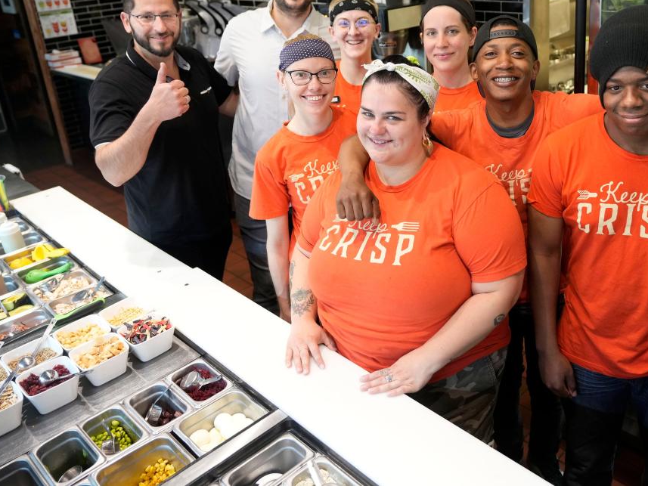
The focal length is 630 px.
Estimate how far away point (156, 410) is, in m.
1.773
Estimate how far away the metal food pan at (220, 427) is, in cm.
171.8
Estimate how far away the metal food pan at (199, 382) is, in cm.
185.1
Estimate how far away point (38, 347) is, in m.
1.869
